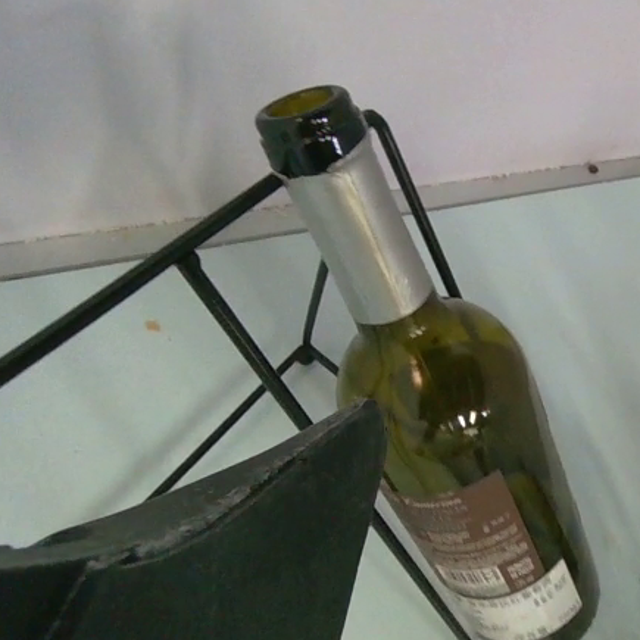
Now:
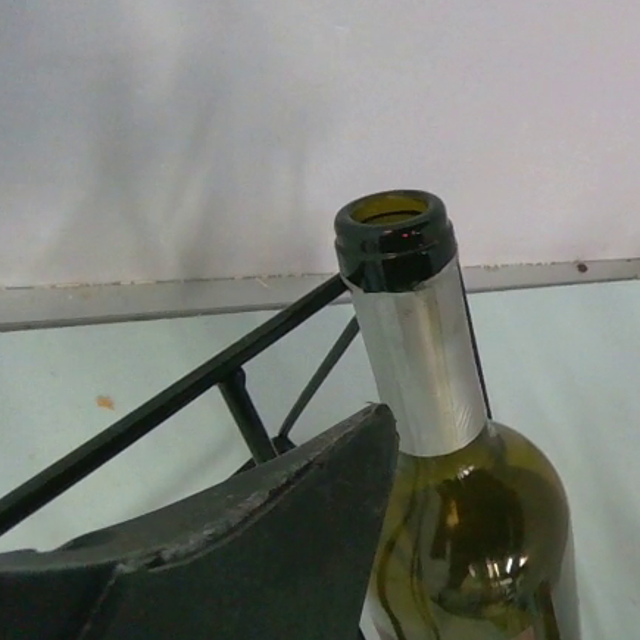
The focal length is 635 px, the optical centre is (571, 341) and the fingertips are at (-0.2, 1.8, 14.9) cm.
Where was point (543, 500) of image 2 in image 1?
[504, 365]
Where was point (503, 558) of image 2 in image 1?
[467, 412]
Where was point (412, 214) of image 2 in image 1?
[319, 104]
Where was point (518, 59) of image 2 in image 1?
out of view
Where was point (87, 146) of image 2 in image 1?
[93, 98]
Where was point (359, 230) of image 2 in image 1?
[274, 123]
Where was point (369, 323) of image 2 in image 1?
[304, 206]
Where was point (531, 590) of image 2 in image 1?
[497, 440]
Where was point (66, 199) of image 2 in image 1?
[88, 150]
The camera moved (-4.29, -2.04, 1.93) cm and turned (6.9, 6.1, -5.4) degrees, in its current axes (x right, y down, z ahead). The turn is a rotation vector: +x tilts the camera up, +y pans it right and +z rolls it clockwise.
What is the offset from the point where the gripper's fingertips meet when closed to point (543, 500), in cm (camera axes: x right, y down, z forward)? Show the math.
Same point in image 1: (504, 365)
Lens distortion: small
Without the rotation = (504, 365) rotated by (-6.9, -6.1, 5.4) degrees = (428, 433)
Disparity in x = 428 − 543 = -115 px
Pixels from centre = 428 − 571 = -143 px
Depth = (focal length × move right − pixels from centre × move ahead) ÷ disparity = (635 × (-4.29) − (-143) × 1.93) ÷ (-115) = (-2724.15 − (-275.99)) ÷ (-115) = -2448.16 ÷ (-115) = 21.3 cm
Right of the camera = (x − centre x) × depth ÷ focal length = (543 − 571) × 21.3 ÷ 635 = -0.9 cm
Down from the camera = (y − centre y) × depth ÷ focal length = (500 − 341) × 21.3 ÷ 635 = 5.3 cm
Offset = (right, down, depth) − fingertips = (-0.9, 5.3, 21.3) − (-0.2, 1.8, 14.9) = (-0.7, 3.5, 6.4) cm
Would the fingertips close on that exact spot? no
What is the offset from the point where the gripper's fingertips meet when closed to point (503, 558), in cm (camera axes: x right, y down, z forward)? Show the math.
Same point in image 1: (467, 412)
Lens distortion: small
Without the rotation = (467, 412) rotated by (-6.9, -6.1, 5.4) degrees = (383, 480)
Disparity in x = 383 − 503 = -120 px
Pixels from centre = 383 − 571 = -188 px
Depth = (focal length × move right − pixels from centre × move ahead) ÷ disparity = (635 × (-4.29) − (-188) × 1.93) ÷ (-120) = (-2724.15 − (-362.84)) ÷ (-120) = -2361.31 ÷ (-120) = 19.7 cm
Right of the camera = (x − centre x) × depth ÷ focal length = (503 − 571) × 19.7 ÷ 635 = -2.1 cm
Down from the camera = (y − centre y) × depth ÷ focal length = (558 − 341) × 19.7 ÷ 635 = 6.7 cm
Offset = (right, down, depth) − fingertips = (-2.1, 6.7, 19.7) − (-0.2, 1.8, 14.9) = (-1.9, 4.9, 4.8) cm
Would the fingertips close on that exact spot? no
